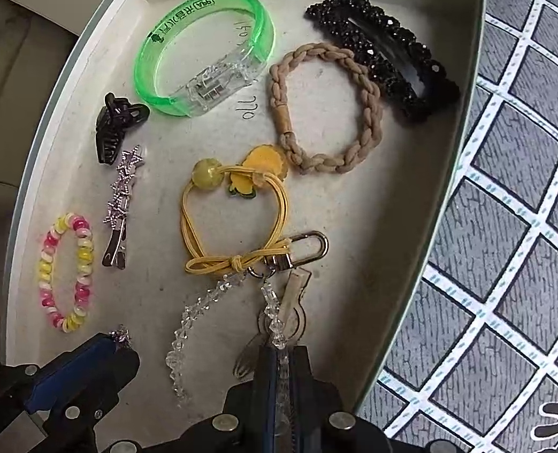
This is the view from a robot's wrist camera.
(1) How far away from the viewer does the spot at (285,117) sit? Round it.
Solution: 13 centimeters
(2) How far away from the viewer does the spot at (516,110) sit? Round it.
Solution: 11 centimeters
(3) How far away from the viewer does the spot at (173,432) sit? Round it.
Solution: 14 centimeters
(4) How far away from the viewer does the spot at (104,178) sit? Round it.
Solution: 17 centimeters
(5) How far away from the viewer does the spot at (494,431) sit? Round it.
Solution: 10 centimeters
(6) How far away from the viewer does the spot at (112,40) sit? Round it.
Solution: 18 centimeters
